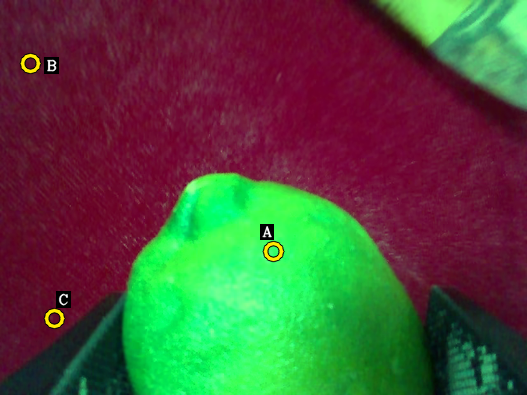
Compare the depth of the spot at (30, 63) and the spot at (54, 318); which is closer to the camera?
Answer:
the spot at (30, 63)
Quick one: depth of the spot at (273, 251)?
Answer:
92 millimeters
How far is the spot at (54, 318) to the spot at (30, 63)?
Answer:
108 millimeters
